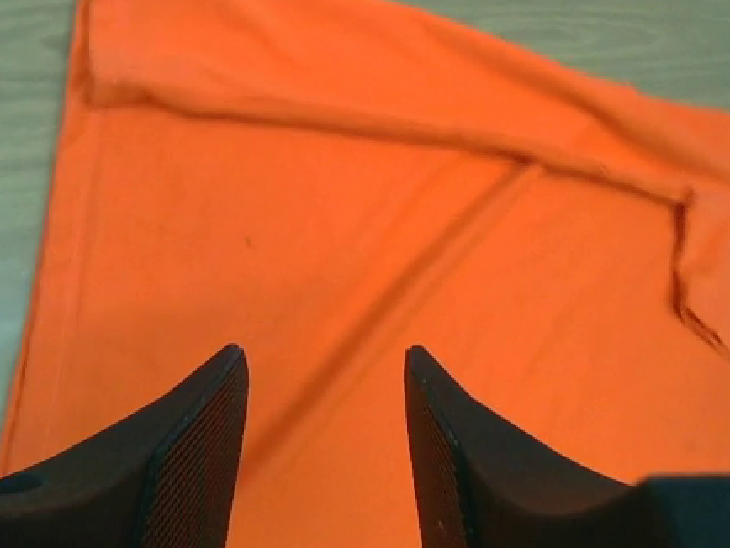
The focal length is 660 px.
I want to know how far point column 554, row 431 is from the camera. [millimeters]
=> 376
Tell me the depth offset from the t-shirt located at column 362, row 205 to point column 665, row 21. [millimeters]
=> 129
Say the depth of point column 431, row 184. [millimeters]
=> 359
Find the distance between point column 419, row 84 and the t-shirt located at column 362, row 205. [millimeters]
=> 80
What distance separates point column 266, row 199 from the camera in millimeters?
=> 318
